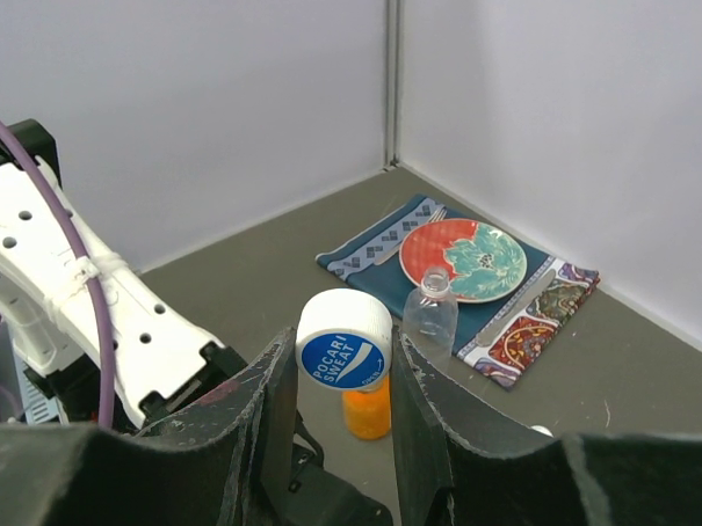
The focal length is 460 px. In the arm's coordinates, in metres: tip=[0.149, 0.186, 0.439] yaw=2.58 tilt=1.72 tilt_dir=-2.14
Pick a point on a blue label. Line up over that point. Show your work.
Blue label: pixel (342, 360)
Where the gripper would land: (345, 338)
Gap right in the image ≈ 0.000 m
Gap up in the image ≈ -0.015 m
Image right, in the arm's axes = (cos(yaw), sin(yaw)) = (cos(2.58), sin(2.58)) = (-0.846, 0.533)
Image up, in the arm's axes = (-sin(yaw), cos(yaw)) = (-0.533, -0.846)
Move = gap right × image right + gap up × image up = 0.000 × (-0.846, 0.533) + (-0.015) × (-0.533, -0.846) = (0.008, 0.013) m
Goal = tip + move = (0.149, 0.186) + (0.008, 0.013) = (0.157, 0.199) m
Distance to move = √(0.008² + 0.013²) = 0.015 m
Already lined up (within 0.02 m)? 0.015 < 0.02, so yes
